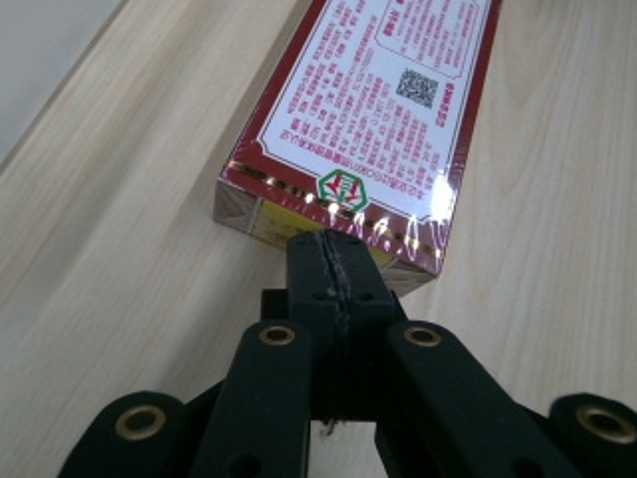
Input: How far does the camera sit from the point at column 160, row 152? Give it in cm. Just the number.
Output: 12.6
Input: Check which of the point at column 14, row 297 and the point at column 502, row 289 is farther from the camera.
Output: point at column 502, row 289
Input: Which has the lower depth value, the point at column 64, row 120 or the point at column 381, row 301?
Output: point at column 381, row 301
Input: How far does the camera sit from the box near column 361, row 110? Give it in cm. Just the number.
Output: 12.1
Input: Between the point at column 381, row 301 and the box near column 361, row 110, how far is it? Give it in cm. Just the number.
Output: 6.4
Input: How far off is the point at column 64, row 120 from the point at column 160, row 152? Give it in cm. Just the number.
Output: 2.9
